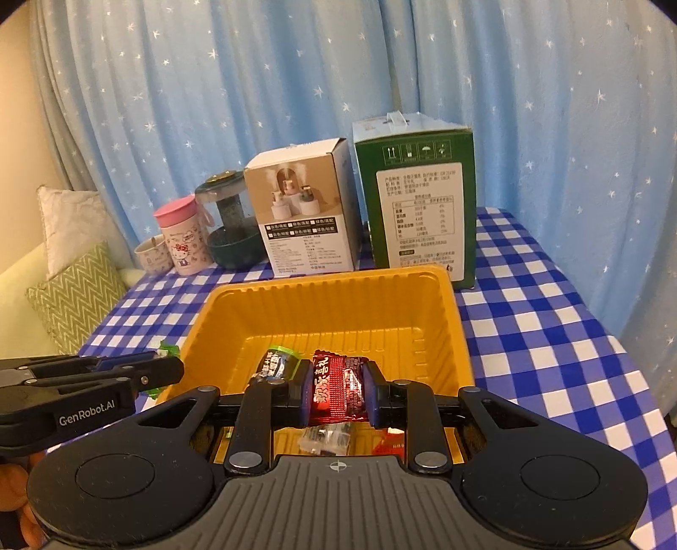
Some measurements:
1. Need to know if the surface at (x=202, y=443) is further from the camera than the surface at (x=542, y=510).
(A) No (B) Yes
(B)
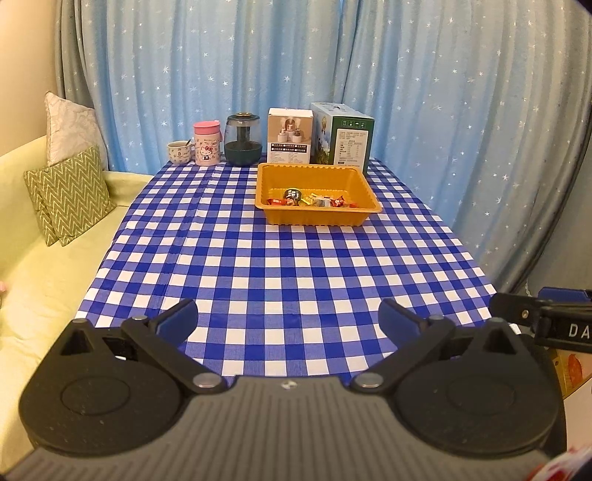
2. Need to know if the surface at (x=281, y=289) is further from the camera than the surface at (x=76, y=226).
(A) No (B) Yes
(A)
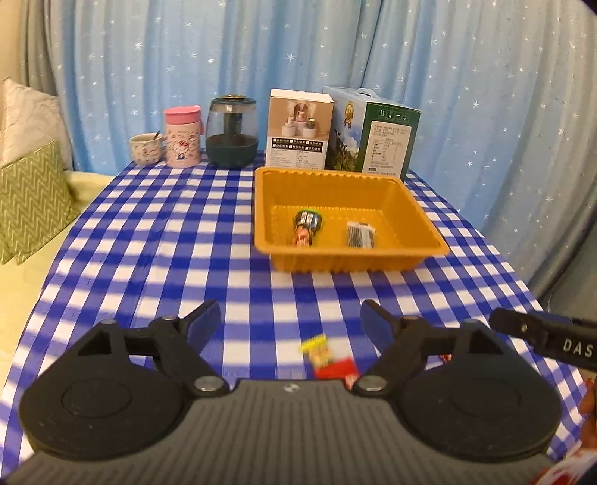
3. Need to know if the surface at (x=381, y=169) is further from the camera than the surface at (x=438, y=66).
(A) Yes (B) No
(B)
